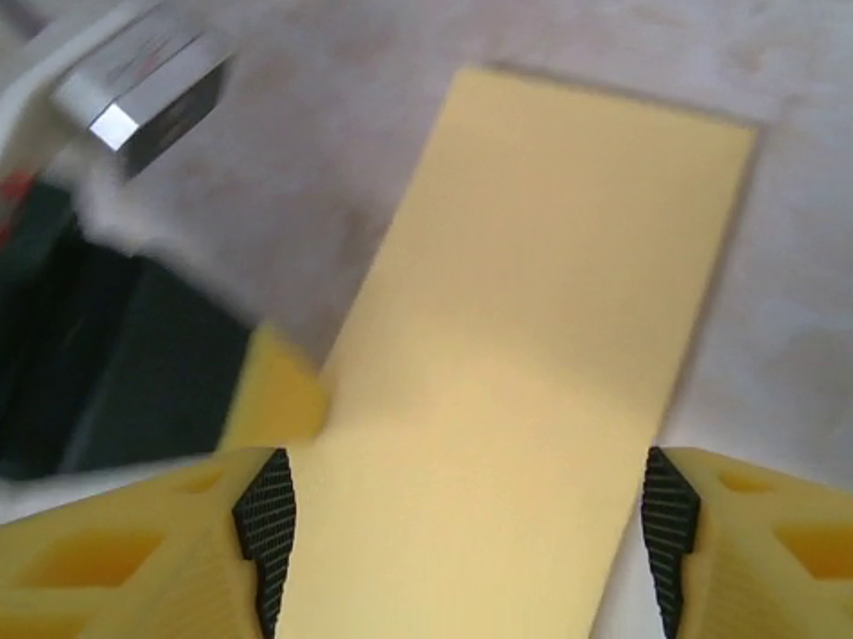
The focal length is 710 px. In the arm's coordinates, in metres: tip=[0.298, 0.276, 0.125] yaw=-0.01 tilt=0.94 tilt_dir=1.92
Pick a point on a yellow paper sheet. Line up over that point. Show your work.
Yellow paper sheet: pixel (514, 338)
Spot straight below the gripper: (654, 499)
Offset right in the image ~ -0.038 m
Offset up in the image ~ 0.048 m
Image right, in the arm's axes = (cos(yaw), sin(yaw)) = (cos(-0.01), sin(-0.01)) = (1.000, -0.010)
Image up, in the arm's axes = (-sin(yaw), cos(yaw)) = (0.010, 1.000)
Move = offset right * image right + offset up * image up = -0.038 * (1.000, -0.010) + 0.048 * (0.010, 1.000) = (-0.038, 0.048) m
New position = tip + move = (0.298, 0.276) + (-0.038, 0.048) = (0.260, 0.324) m
Distance to move = sqrt((-0.038)**2 + 0.048**2) = 0.061 m
Already lined up (within 0.02 m)? 0.061 >= 0.02, so no
